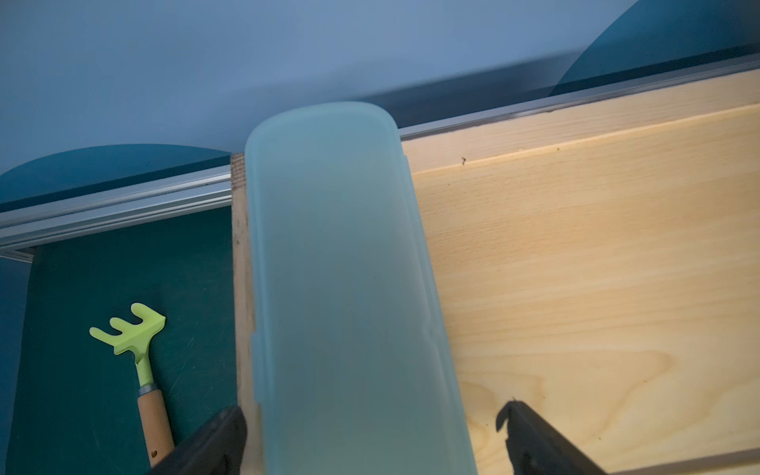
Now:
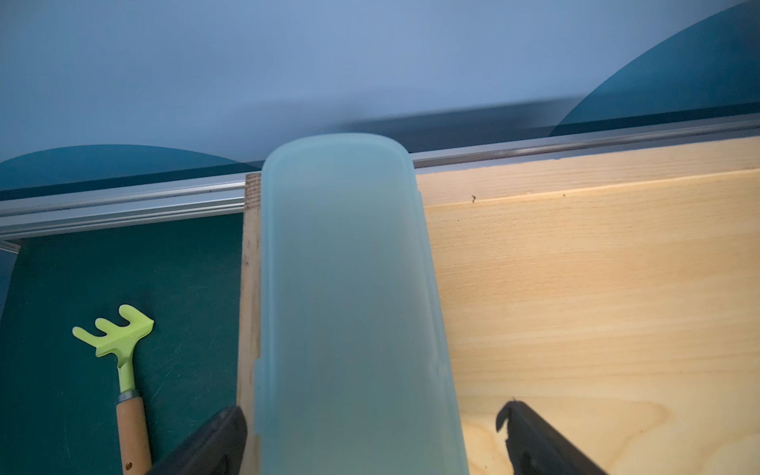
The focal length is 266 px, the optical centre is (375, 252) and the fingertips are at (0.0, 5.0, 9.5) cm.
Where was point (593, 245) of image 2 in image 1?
[590, 197]
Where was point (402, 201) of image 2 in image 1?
[388, 168]
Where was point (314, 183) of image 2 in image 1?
[298, 157]
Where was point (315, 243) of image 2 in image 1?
[302, 216]
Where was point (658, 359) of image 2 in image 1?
[661, 308]
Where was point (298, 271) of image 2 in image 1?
[287, 245]
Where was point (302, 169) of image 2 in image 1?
[285, 144]
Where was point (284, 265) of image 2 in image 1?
[273, 239]
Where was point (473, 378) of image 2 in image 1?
[470, 340]
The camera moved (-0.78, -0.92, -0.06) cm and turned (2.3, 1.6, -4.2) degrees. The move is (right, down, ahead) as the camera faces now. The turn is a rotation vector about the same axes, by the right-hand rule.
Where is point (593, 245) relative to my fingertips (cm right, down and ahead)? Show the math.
Match in image 1: (590, 197)
Lens distortion: small, but non-square pixels can throw off triangulation
Depth by eye ≈ 14.8 cm
Right of the camera = (x − centre x) × depth / focal length = (593 − 375) × 14.8 / 266 = 12.1 cm
Down from the camera = (y − centre y) × depth / focal length = (245 − 252) × 14.8 / 266 = -0.4 cm
Offset = (right, down, depth) − fingertips = (12.1, -0.4, 14.8) − (0.0, 5.0, 9.5) = (12.1, -5.4, 5.3) cm
Would the fingertips close on that exact spot? no
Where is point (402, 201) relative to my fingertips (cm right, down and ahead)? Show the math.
Match in image 1: (388, 168)
Lens distortion: small, but non-square pixels can throw off triangulation
Depth by eye ≈ 12.3 cm
Right of the camera ≈ 1.3 cm
Down from the camera ≈ -2.2 cm
Offset = (right, down, depth) − fingertips = (1.3, -2.2, 12.3) − (0.0, 5.0, 9.5) = (1.3, -7.2, 2.8) cm
Would the fingertips close on that exact spot? no
